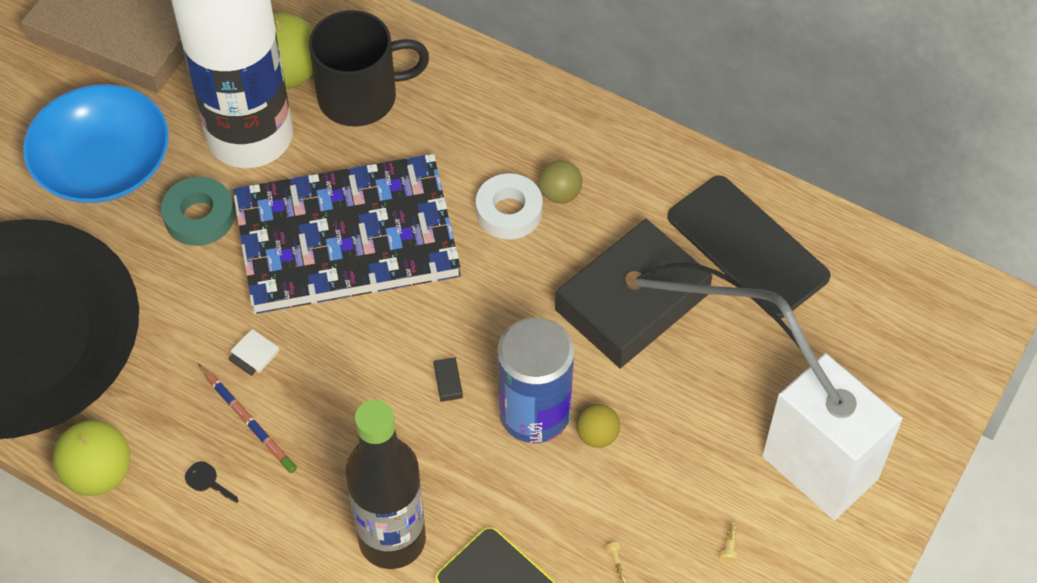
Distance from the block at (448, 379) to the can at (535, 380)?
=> roughly 0.15 m
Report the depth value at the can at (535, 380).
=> About 1.55 m from the camera.
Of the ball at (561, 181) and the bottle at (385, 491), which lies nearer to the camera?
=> The bottle, I think.
